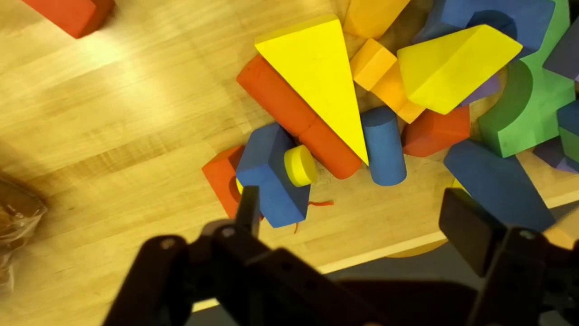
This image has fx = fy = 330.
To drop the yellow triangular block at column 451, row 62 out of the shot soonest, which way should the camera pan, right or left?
left
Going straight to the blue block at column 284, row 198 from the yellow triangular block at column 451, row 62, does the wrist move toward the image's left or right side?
left
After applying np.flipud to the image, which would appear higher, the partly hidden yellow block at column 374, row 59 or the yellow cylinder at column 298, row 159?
the yellow cylinder
